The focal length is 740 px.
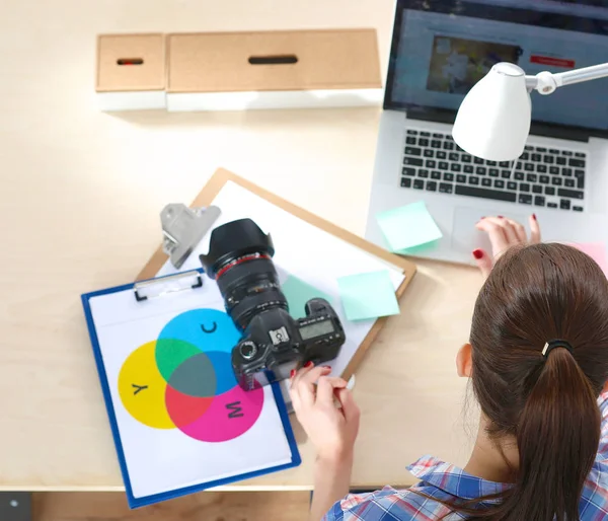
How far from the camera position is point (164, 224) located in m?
1.05

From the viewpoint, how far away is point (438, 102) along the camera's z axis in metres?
1.15

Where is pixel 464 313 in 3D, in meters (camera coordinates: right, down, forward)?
(0.23, 0.08, 1.06)

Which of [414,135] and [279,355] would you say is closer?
[279,355]

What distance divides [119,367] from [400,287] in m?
0.40

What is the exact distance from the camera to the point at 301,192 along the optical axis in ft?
3.73

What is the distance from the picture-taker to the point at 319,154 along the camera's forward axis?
3.85 feet

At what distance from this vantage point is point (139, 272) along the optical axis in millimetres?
1063

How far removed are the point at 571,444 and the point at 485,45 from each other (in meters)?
0.61

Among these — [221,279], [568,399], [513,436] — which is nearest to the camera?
[568,399]

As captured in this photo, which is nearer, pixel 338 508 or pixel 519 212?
pixel 338 508

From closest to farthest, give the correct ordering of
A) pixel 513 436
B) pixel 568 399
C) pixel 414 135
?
1. pixel 568 399
2. pixel 513 436
3. pixel 414 135

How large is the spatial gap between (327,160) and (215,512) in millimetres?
629

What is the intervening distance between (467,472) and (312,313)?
0.28 metres

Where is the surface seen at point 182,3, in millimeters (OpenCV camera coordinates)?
(-211, -447, 1285)

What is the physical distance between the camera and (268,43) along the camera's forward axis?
1.19m

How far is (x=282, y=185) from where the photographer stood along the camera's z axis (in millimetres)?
1142

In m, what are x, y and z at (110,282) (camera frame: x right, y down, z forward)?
(-0.28, 0.03, 1.05)

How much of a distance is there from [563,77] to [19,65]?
2.90 ft

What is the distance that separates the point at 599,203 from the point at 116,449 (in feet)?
2.60

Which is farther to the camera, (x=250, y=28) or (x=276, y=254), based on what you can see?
(x=250, y=28)

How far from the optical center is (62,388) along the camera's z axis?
0.98m

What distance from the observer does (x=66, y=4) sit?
1273mm
